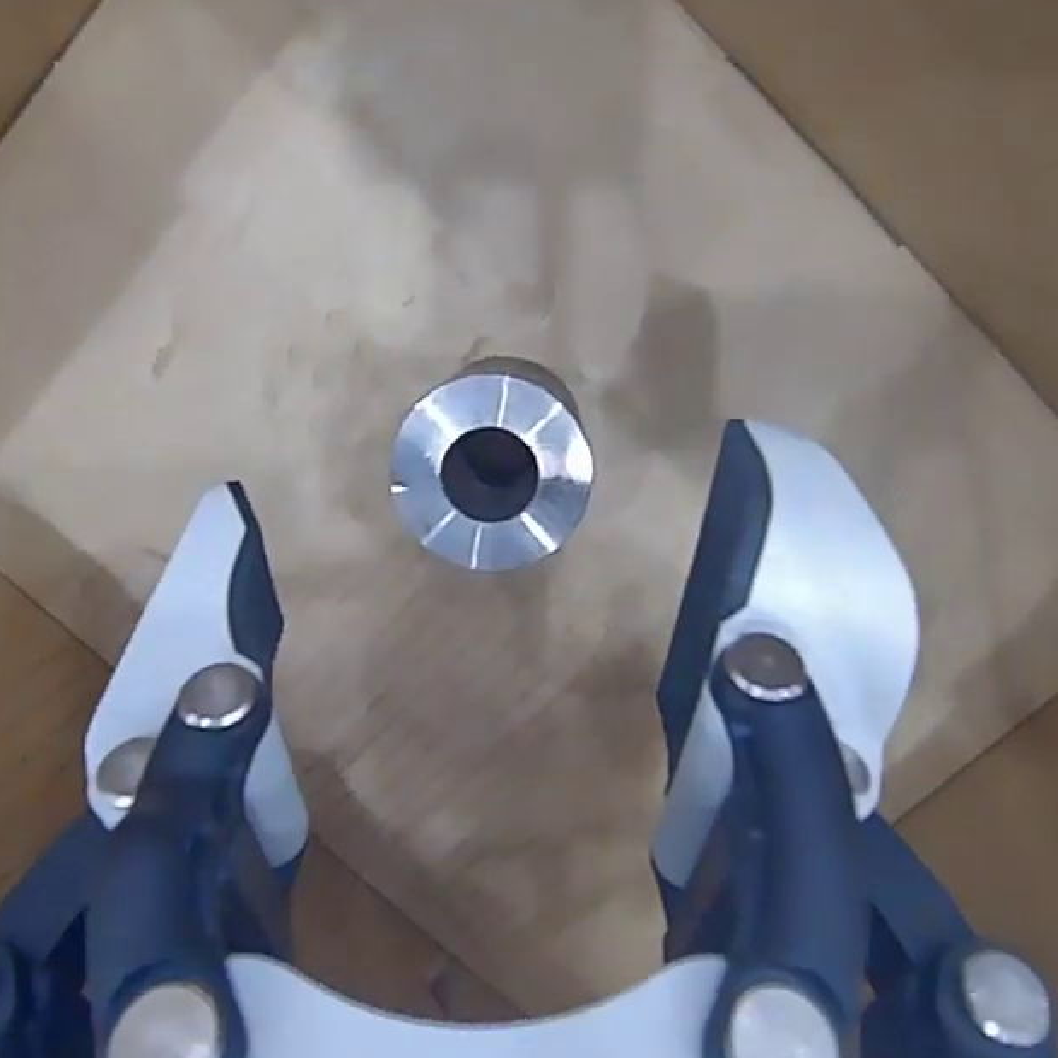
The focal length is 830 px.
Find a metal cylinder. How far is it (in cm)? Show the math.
Pixel: (489, 474)
Endpoints: (454, 376), (527, 564)
Size in pixels = sqrt((527 - 454)^2 + (564 - 376)^2) = 202 px
True size ≈ 3.9 cm
Distance = focal length * true size / size in pixels = 830 * 3.9 / 202 = 16.0 cm
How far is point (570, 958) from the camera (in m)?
0.236
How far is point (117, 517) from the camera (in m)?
0.216
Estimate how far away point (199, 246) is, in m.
0.200
